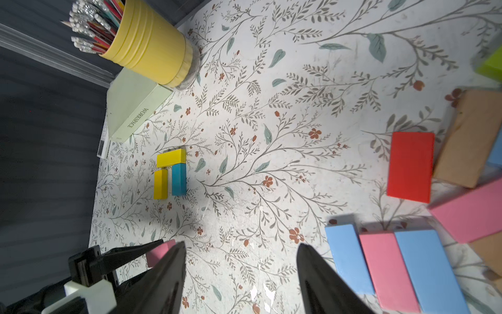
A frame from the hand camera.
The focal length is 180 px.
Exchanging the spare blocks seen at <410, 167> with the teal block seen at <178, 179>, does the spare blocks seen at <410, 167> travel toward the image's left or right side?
left
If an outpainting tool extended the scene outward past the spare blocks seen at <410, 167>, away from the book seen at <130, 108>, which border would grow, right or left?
right
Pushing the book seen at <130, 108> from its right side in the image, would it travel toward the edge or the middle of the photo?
the edge
